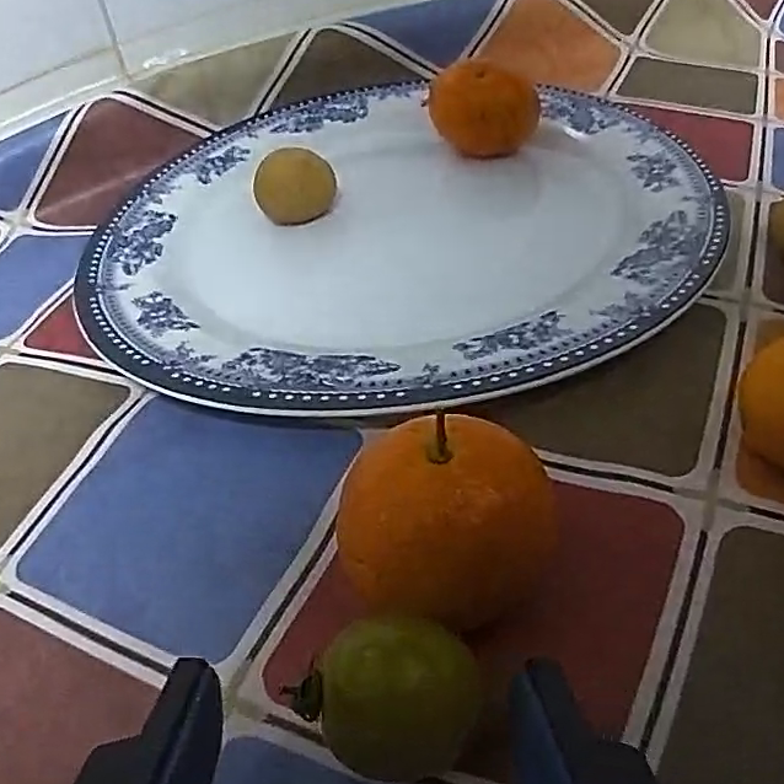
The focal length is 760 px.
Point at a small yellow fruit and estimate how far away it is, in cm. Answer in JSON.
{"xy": [294, 186], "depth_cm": 24.5}
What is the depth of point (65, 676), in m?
0.15
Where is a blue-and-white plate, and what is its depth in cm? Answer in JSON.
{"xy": [497, 339], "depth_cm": 18.6}
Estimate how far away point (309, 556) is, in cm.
16.3
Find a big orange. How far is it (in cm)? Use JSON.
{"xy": [447, 517], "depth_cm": 12.5}
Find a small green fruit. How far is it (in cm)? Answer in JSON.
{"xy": [401, 696], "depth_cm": 11.4}
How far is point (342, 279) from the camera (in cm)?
22.7
